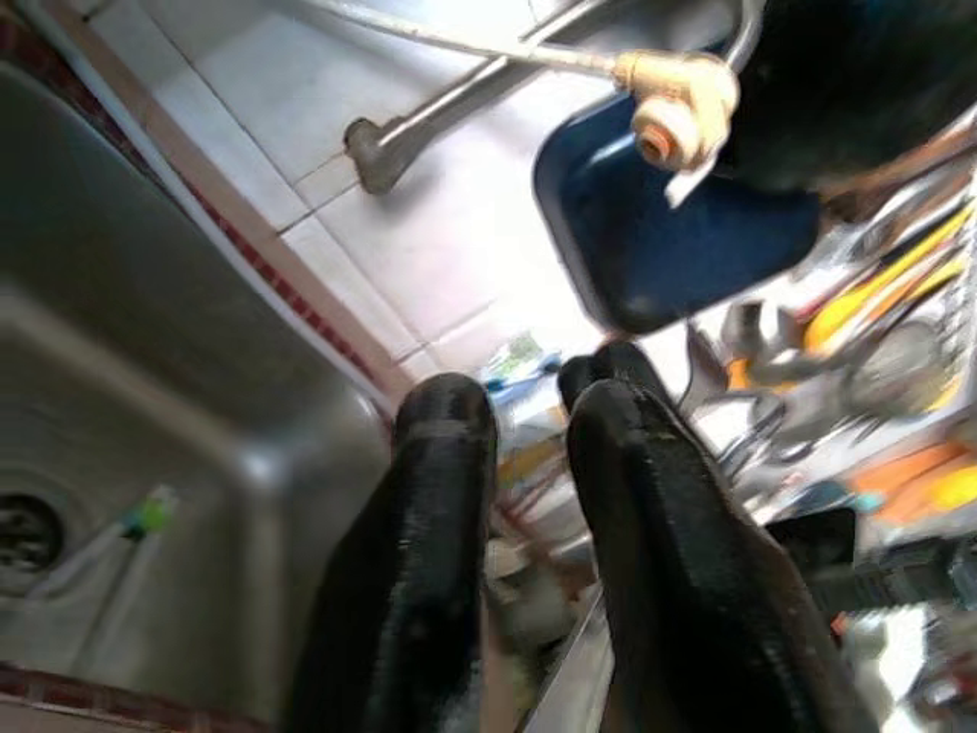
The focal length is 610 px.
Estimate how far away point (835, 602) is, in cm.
18.6
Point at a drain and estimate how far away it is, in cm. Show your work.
Position in the image: (32, 533)
Endpoints: (32, 497), (32, 573)
Apparent span = 573 − 497 = 76 px
Real span ≈ 4.6 cm
Distance from the camera = focal length × real span ÷ apparent span = 610 × 4.6 ÷ 76 = 36.9 cm
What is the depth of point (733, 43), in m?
0.35
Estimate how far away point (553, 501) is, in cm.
81.9
